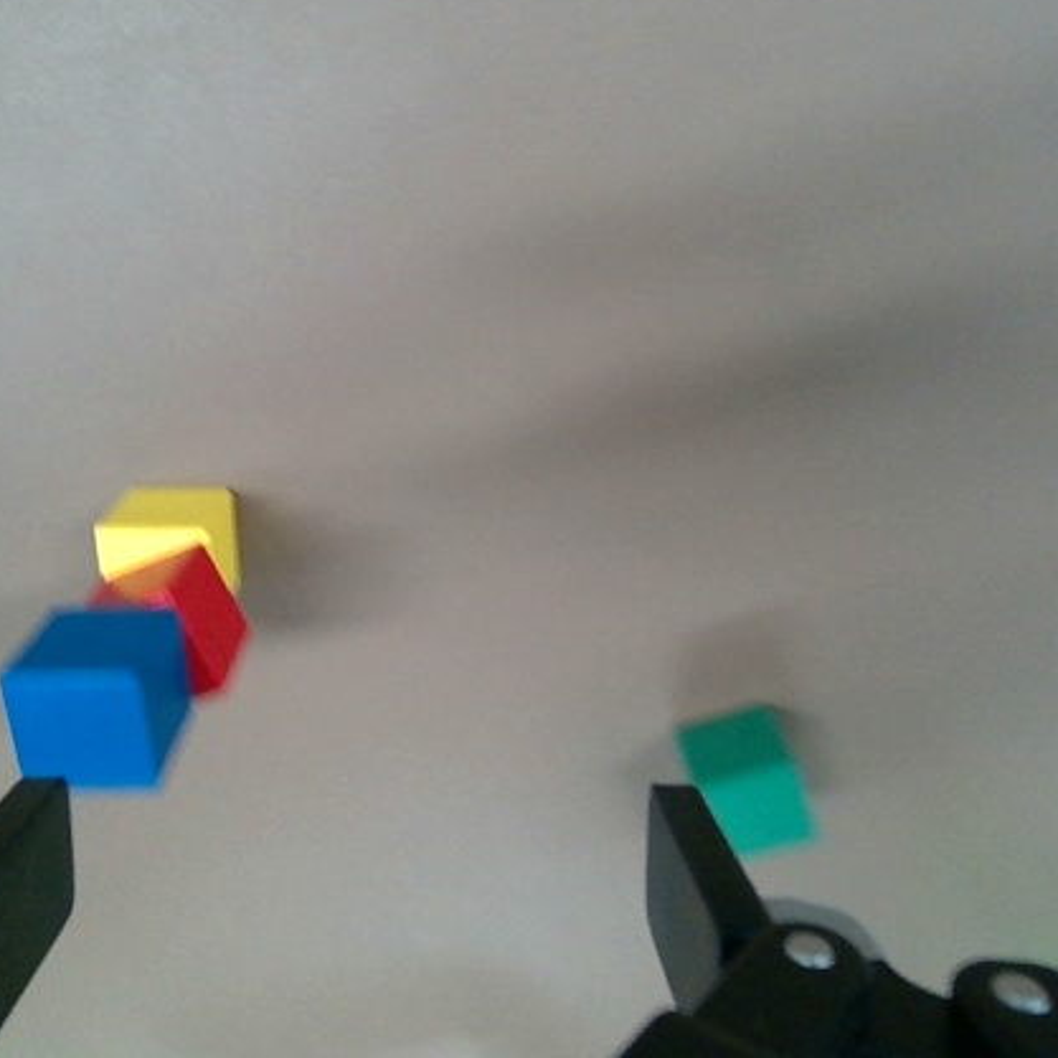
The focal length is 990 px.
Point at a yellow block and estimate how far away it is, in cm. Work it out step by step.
Location: (156, 523)
Endpoints: (95, 539), (237, 539)
Span in the image = 237 − 95 = 142 px
Physical span ≈ 6.4 cm
Distance from the camera = focal length × physical span / span in the image = 990 × 6.4 / 142 = 44.6 cm
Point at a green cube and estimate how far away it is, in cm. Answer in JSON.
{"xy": [742, 764], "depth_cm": 46.9}
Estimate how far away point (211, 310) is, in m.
0.436
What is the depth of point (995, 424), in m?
0.445
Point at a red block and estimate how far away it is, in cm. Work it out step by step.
Location: (183, 582)
Endpoints: (138, 569), (236, 653)
Span in the image = √((236 − 138)² + (653 − 569)²) = 129 px
Physical span ≈ 5.4 cm
Distance from the camera = focal length × physical span / span in the image = 990 × 5.4 / 129 = 41.4 cm
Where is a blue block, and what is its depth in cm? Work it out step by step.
Location: (100, 691)
Endpoints: (3, 698), (189, 698)
Span in the image = 189 − 3 = 186 px
Physical span ≈ 6.5 cm
Distance from the camera = focal length × physical span / span in the image = 990 × 6.5 / 186 = 34.6 cm
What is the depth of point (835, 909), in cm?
54.3
